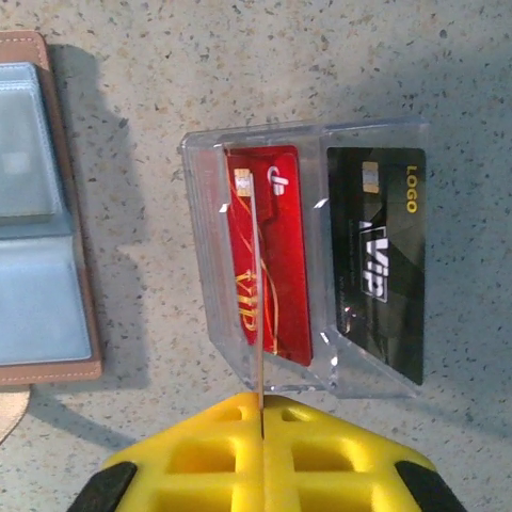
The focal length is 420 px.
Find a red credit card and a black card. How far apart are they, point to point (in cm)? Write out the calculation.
Red credit card: at (273, 165), depth ≈ 15.0 cm
Black card: at (376, 181), depth ≈ 14.9 cm
Difference in the image plane ≈ 3.7 cm
Depth difference = 15.0 - 14.9 = 0.1 cm
Total distance = √(difference in the image plane² + depth difference²) = √(3.7² + 0.1²) = 3.7 cm
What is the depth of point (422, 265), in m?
0.137
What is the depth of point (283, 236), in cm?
15.7
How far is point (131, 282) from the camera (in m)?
0.204
